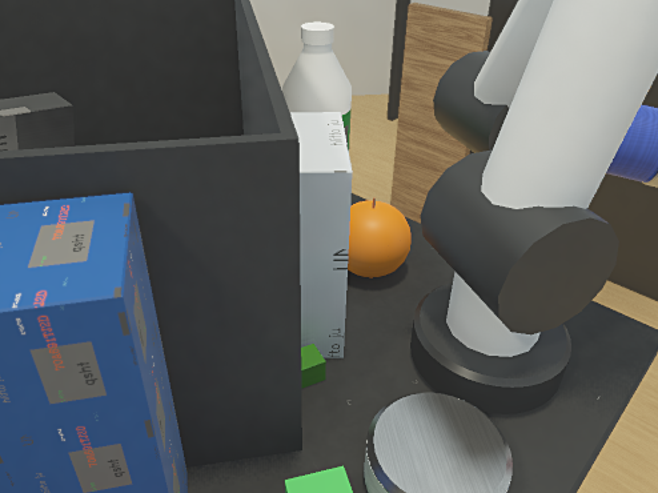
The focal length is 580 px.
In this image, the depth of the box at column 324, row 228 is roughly 38 centimeters.
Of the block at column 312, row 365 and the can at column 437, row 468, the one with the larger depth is the block.
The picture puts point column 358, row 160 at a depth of 274 centimeters.
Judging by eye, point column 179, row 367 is 32 centimeters from the camera.
